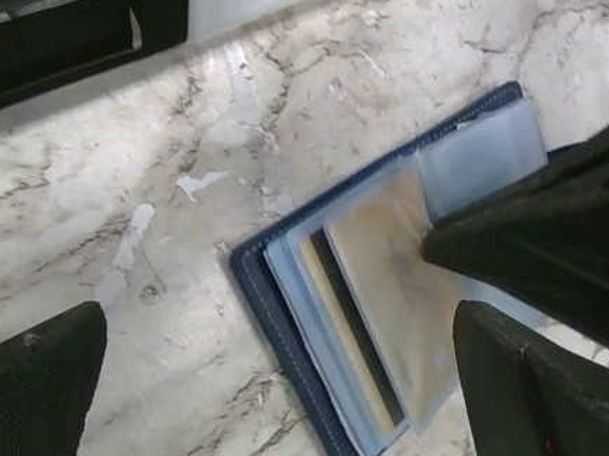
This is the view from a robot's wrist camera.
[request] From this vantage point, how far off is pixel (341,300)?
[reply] 8.7 inches
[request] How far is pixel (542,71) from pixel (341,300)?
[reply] 6.3 inches
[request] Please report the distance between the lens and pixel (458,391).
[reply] 10.6 inches
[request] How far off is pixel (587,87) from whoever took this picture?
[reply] 12.3 inches
